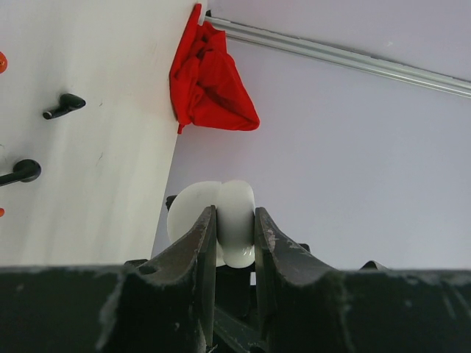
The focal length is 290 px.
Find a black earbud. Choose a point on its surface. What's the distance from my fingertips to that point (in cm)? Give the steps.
Where the fingertips would meet: at (235, 213), depth: about 14.9 cm
Black earbud: at (69, 102), depth: about 21.6 cm
Forward = object depth - fingertip depth = 21.6 - 14.9 = 6.7 cm
Right of the fingertips: about -12.7 cm
Down from the fingertips: about -7.5 cm
Total distance = sqrt(forward^2 + right^2 + down^2) = sqrt(6.7^2 + (-12.7)^2 + (-7.5)^2) = 16.2 cm
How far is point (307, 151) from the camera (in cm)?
74.4
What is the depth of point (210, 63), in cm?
56.4
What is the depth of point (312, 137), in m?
0.744
